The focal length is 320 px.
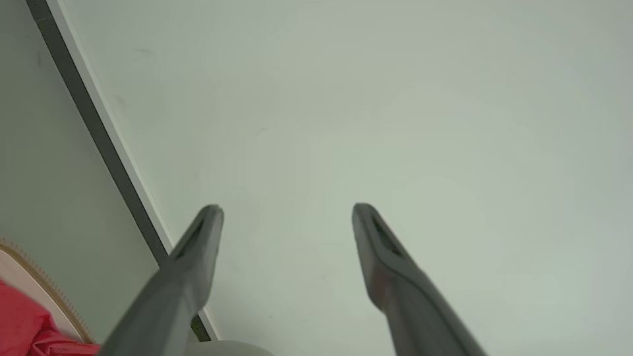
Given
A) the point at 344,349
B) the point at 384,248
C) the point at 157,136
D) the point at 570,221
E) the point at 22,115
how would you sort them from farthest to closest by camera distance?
1. the point at 344,349
2. the point at 570,221
3. the point at 157,136
4. the point at 22,115
5. the point at 384,248

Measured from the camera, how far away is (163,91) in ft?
2.048

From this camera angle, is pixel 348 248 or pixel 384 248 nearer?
pixel 384 248

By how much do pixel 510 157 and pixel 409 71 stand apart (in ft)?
0.957

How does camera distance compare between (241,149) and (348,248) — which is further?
(348,248)

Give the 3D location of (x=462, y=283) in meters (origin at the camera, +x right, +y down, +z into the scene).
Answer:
(0.379, 0.276, 0.868)

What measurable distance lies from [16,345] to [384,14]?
28.41 inches

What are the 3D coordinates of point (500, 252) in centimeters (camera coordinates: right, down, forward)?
(44.9, 18.2, 82.3)

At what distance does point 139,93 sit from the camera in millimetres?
623

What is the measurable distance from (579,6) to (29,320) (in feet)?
3.144

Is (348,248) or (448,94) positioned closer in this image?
(448,94)

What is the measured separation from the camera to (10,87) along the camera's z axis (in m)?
0.483

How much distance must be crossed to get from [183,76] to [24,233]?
39.4 cm

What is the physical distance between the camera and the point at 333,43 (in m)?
0.604

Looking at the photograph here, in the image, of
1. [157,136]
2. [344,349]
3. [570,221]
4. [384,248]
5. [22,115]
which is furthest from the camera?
[344,349]

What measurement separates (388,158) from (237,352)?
52.7 centimetres

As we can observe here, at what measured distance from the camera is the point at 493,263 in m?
0.839

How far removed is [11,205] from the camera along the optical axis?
17.80 inches

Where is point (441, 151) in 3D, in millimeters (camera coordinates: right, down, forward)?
(260, -55, 705)

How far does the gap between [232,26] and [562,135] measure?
68.5cm

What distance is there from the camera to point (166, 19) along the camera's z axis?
568 millimetres

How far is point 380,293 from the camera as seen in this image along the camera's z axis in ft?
0.283

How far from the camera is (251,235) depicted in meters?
0.788
